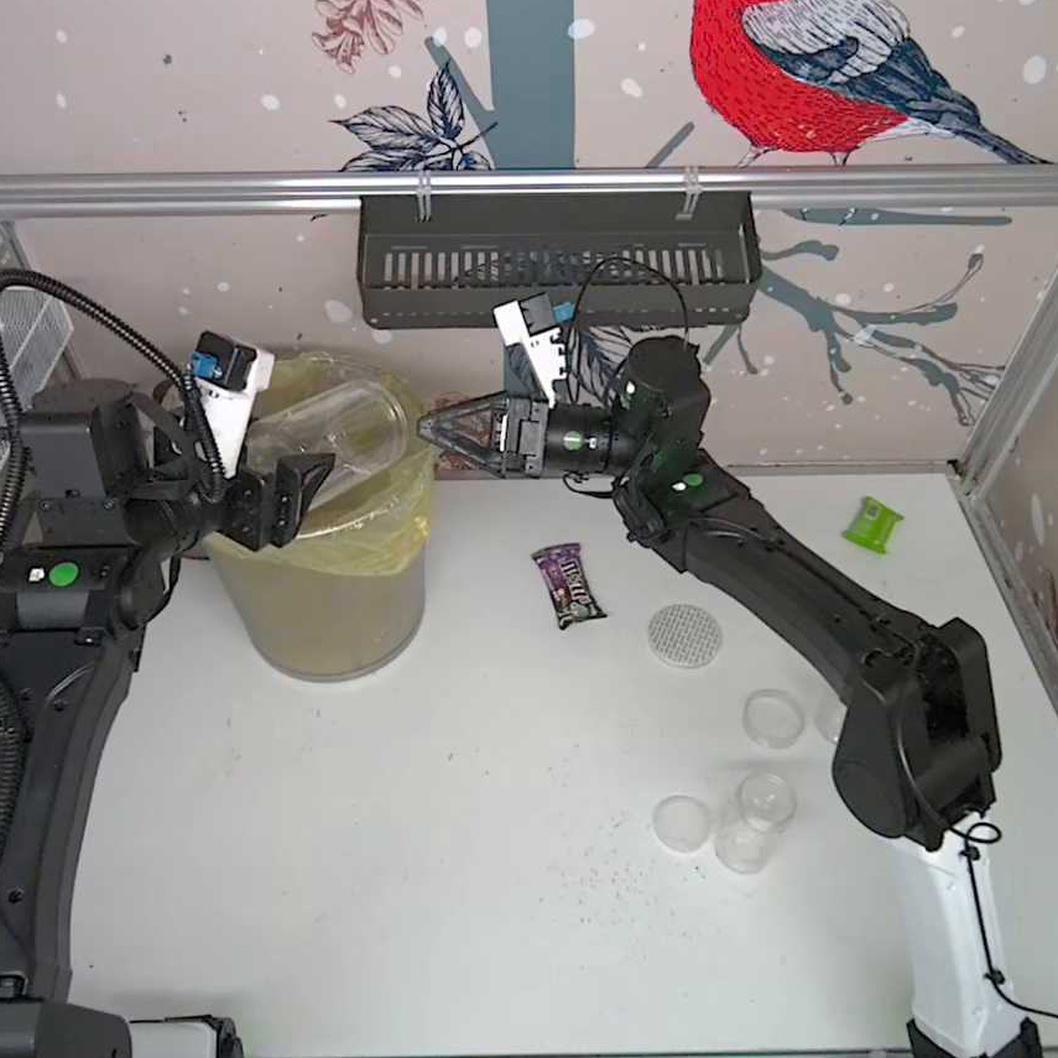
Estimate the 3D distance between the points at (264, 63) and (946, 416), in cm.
94.5
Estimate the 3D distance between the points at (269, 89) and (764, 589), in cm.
69.5
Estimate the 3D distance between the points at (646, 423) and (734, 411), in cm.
56.5
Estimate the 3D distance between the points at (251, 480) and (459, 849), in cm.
45.8
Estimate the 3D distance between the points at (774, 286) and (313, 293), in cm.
54.9
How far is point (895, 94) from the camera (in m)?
0.902
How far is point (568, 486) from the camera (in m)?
0.771
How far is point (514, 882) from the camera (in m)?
0.883
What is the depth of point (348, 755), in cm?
98.0
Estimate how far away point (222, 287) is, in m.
1.069
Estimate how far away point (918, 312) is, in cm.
109.6
